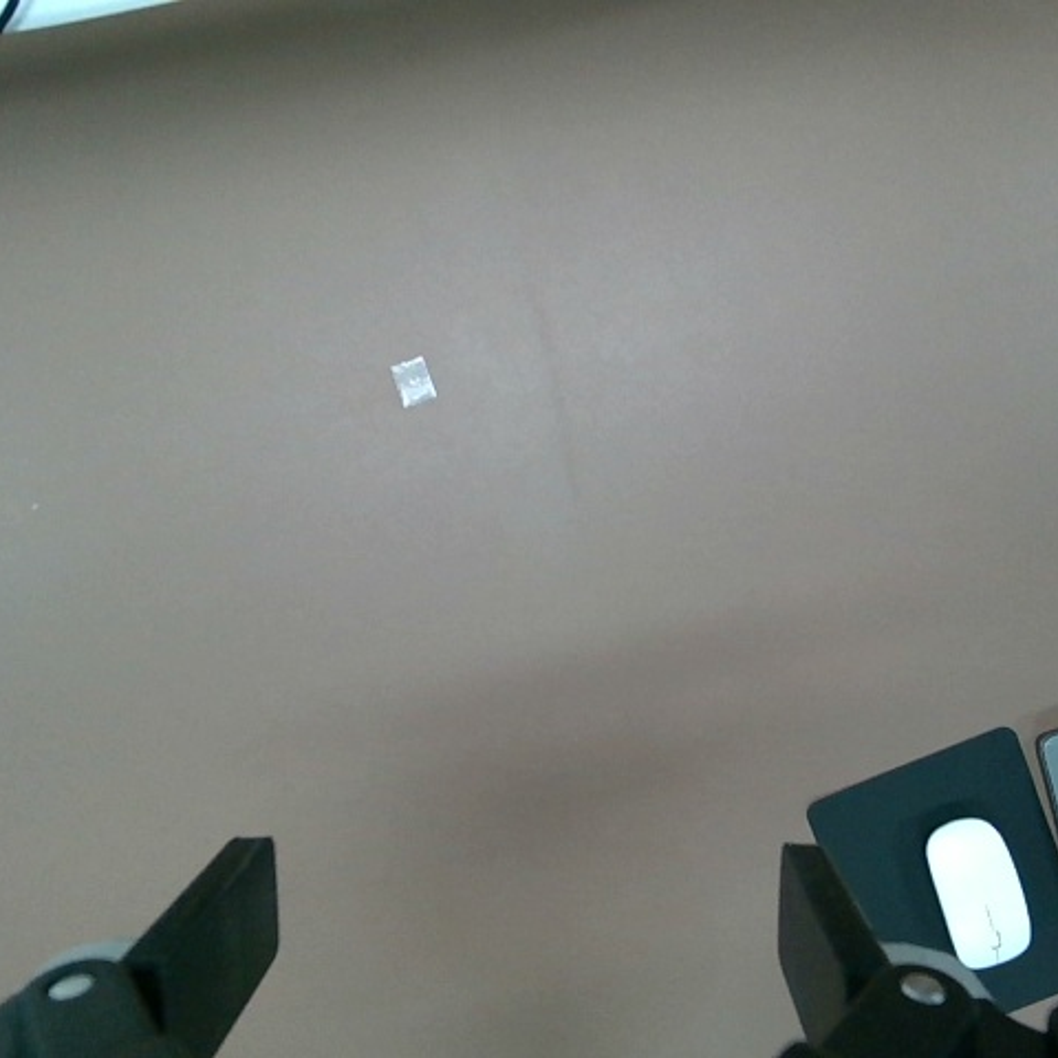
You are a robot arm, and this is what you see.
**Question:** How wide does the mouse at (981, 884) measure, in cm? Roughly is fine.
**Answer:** 6 cm

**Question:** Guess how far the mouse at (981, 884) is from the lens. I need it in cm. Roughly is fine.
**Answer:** 60 cm

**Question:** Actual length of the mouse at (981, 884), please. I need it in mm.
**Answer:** 109 mm

